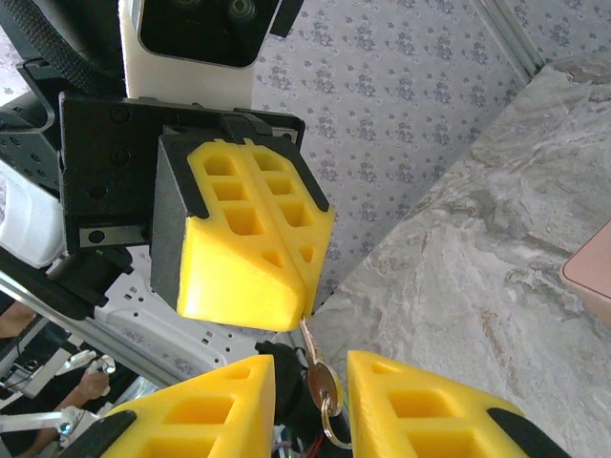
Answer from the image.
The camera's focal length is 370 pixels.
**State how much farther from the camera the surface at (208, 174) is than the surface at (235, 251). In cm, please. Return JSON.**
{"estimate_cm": 2.1}

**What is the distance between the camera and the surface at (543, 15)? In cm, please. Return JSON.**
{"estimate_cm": 70.3}

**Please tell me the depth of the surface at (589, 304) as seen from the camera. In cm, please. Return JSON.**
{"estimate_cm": 31.1}

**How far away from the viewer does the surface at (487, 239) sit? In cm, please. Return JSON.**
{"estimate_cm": 53.4}

